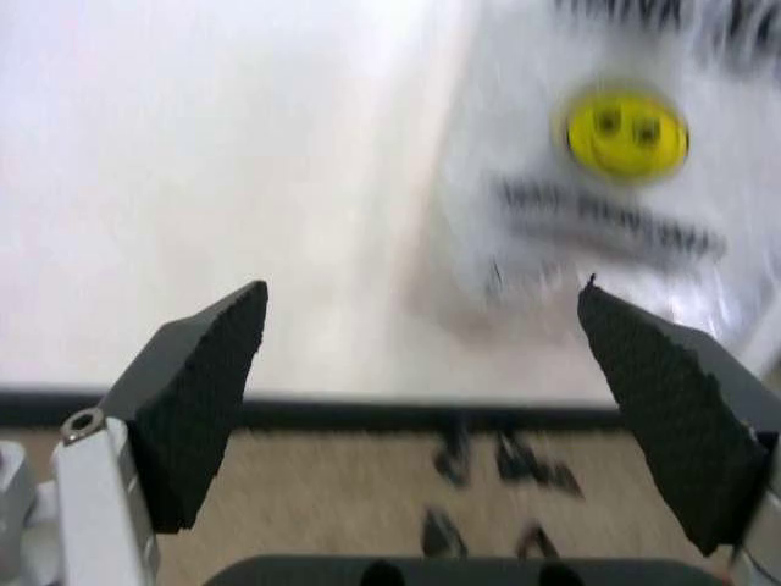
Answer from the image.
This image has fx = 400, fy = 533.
1. how long the yellow smiley near x=622, y=131 is (cm)?
11
2. Find the distance between the yellow smiley near x=622, y=131 and the camera. Use cm.
36
